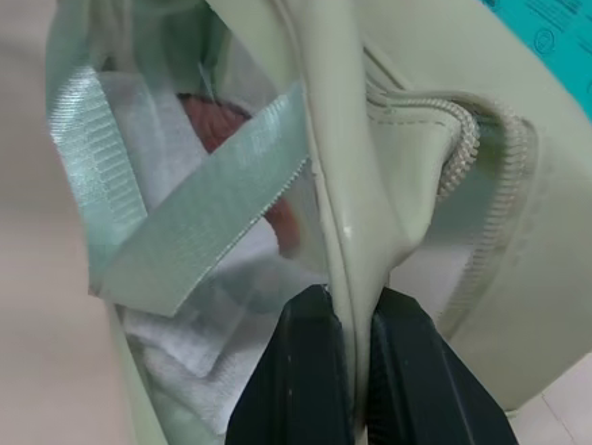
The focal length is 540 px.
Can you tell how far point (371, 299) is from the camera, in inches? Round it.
3 in.
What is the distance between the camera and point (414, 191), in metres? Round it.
0.09 m.
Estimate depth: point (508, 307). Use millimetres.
106 mm.
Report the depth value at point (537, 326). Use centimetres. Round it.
11 cm.
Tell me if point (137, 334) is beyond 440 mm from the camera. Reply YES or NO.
NO.
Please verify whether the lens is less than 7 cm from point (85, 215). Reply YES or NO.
NO.
